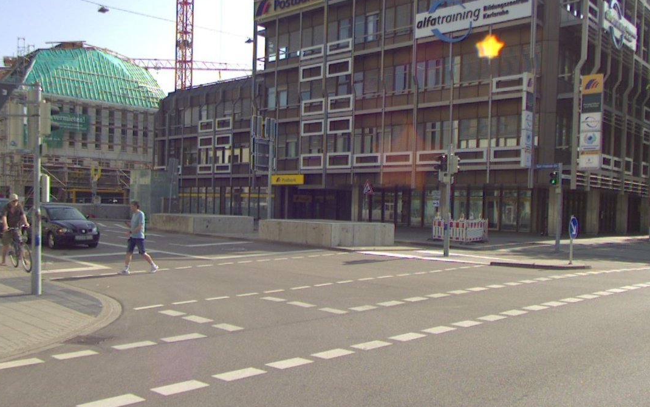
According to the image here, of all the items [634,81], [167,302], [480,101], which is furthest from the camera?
[634,81]

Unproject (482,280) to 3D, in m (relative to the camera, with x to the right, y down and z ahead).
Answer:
(3.30, 1.60, 13.40)

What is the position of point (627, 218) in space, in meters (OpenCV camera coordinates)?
(23.45, 1.18, 50.91)

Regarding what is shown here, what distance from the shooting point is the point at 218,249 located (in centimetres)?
1993

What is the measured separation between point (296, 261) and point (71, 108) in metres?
59.1

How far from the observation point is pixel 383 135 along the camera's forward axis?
42274mm

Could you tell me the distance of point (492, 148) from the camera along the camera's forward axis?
123ft

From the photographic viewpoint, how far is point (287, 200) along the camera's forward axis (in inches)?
2084

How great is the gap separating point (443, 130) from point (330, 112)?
340 inches

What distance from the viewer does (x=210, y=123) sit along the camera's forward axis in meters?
59.0

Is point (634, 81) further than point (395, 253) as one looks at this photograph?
Yes

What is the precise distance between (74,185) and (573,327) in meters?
66.7

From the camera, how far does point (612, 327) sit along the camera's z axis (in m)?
8.52

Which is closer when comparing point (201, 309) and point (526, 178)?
point (201, 309)

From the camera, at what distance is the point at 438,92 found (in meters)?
41.0

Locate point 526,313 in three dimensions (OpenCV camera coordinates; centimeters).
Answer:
(298, 159, 946)

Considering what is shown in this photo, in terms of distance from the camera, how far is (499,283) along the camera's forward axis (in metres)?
13.0

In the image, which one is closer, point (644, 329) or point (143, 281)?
point (644, 329)

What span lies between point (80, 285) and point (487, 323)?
307 inches

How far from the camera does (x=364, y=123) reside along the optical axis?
44622mm

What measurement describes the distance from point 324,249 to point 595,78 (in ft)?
75.4

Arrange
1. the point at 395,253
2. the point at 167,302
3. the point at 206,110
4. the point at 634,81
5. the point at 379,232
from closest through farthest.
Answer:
the point at 167,302 → the point at 395,253 → the point at 379,232 → the point at 634,81 → the point at 206,110

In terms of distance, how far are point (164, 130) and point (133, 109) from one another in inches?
394
